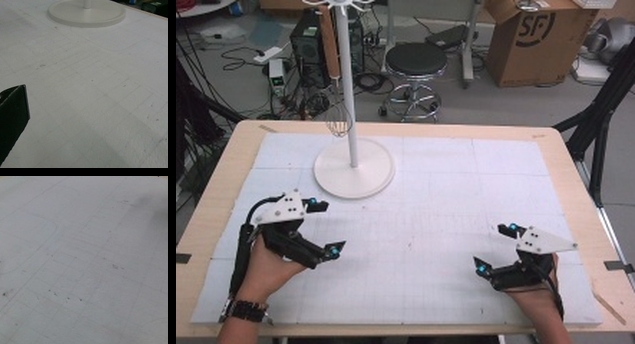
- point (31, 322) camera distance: 8 in.
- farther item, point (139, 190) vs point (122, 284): Point (139, 190).
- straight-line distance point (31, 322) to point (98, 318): 3 in.
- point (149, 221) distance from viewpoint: 15 in.
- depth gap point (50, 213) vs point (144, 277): 4 in.
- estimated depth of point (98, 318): 8 in.
